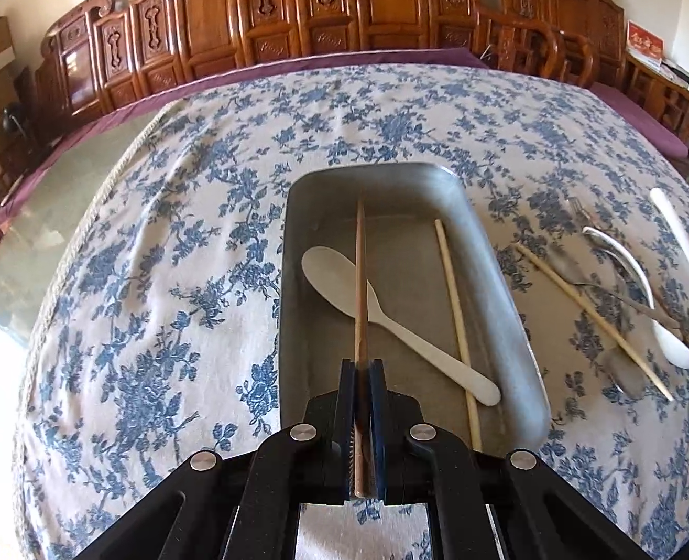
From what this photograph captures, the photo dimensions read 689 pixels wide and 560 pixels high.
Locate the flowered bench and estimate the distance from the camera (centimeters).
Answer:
[164, 258], 27.0 centimeters

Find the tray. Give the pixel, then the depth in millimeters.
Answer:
(494, 268), 169 millimeters

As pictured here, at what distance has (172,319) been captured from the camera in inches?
8.94

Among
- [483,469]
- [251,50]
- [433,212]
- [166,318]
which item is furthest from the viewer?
[251,50]

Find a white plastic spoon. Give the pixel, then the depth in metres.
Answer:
(394, 326), 0.202 metres

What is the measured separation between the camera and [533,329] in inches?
7.85

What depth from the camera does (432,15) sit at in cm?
89.0

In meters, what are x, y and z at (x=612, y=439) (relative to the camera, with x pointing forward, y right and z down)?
(0.142, 0.182, 0.108)

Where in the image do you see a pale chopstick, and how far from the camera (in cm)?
(455, 310), 20.8 cm

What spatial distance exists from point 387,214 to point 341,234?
0.140ft

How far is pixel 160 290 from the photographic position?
0.809ft

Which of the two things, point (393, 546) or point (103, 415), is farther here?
point (103, 415)

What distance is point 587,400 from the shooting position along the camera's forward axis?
162mm

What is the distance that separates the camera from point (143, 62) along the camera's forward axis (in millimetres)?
936

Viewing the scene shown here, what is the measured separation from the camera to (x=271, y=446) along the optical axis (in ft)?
0.224

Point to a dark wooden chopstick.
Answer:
(361, 268)

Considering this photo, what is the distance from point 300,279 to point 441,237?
117 mm

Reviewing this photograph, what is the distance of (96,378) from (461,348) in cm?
28.5

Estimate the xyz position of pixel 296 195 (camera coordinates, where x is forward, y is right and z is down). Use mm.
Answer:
(222, -34, -60)

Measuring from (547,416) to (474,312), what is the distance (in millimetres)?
98

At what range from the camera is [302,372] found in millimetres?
183
